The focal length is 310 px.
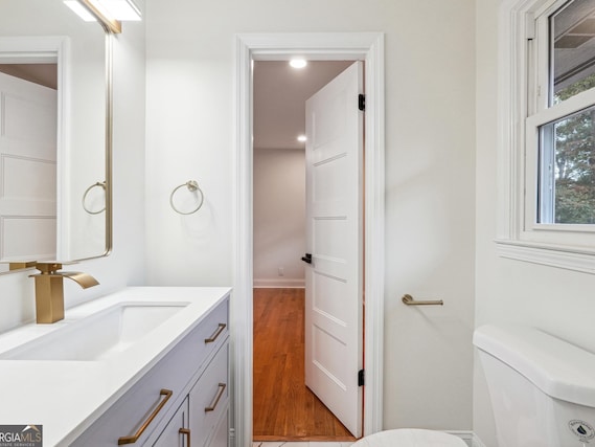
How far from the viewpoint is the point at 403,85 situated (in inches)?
62.4

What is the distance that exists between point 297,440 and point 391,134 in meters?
1.73

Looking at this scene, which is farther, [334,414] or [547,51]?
[334,414]

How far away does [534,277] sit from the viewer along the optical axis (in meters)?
1.18

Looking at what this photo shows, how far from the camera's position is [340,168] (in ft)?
6.01

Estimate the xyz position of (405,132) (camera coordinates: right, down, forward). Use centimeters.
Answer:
(56, -47, 159)

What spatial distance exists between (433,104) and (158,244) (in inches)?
62.9

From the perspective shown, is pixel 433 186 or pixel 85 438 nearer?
pixel 85 438

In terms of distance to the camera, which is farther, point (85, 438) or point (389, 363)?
point (389, 363)

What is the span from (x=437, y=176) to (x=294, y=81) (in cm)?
171

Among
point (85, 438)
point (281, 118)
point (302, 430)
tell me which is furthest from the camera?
point (281, 118)

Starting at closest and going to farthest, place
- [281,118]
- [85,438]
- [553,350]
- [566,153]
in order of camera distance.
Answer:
[85,438]
[553,350]
[566,153]
[281,118]

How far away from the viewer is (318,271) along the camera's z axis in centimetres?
207

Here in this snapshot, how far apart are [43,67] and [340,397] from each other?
2032 millimetres

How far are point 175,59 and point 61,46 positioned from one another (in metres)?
0.59

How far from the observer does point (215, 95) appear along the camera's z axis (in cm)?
164

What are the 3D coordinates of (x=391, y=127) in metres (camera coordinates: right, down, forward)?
(0.49, -0.50, 1.59)

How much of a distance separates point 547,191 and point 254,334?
2889 millimetres

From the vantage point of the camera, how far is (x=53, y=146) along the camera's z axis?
1082 mm

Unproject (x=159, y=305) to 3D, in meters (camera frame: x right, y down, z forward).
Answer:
(-0.55, 0.32, 1.27)

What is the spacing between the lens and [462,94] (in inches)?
61.8

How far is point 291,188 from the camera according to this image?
17.4 feet

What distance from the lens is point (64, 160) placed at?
44.5 inches
